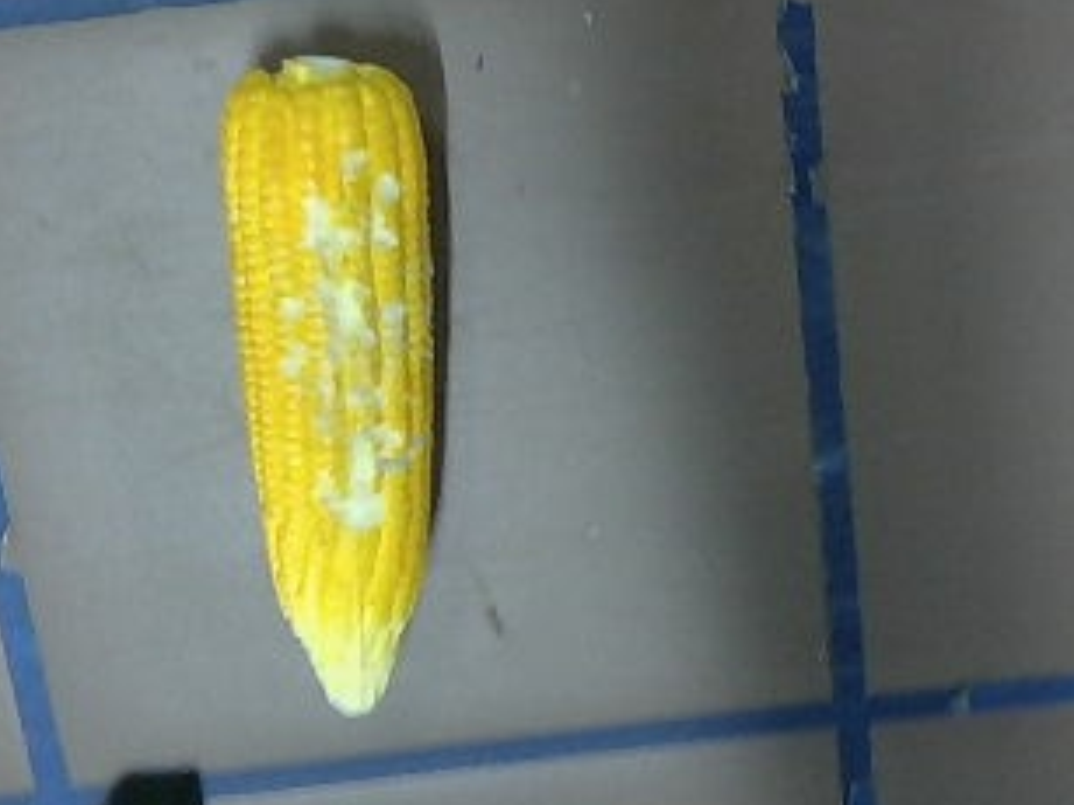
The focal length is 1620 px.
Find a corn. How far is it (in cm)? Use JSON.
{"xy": [323, 134], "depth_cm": 39.0}
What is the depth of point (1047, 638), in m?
0.48
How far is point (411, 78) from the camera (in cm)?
43.4
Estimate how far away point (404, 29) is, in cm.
43.1
